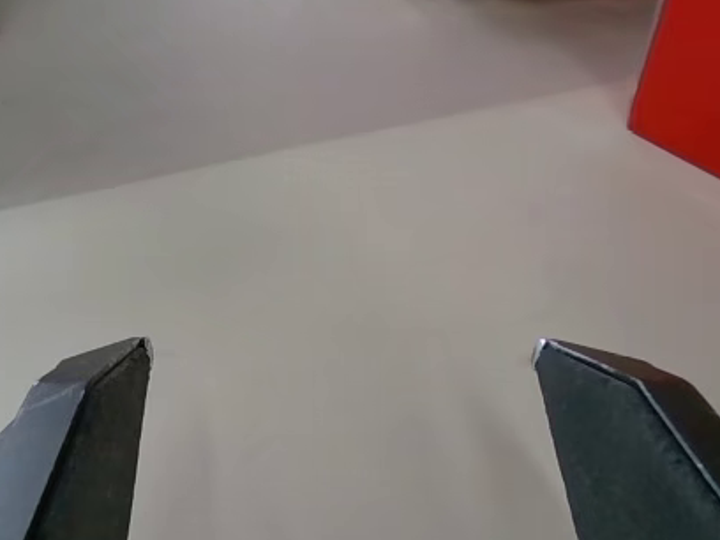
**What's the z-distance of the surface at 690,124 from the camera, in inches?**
Around 8.8 inches.

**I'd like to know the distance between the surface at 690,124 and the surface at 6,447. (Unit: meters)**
Roughly 0.216 meters in a straight line.

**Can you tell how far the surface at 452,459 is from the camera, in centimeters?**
It's about 13.6 centimeters away.

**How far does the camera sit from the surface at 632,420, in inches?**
The depth is 3.1 inches.

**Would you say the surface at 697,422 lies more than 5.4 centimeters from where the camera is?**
yes

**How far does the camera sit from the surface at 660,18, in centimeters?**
About 21.8 centimeters from the camera.

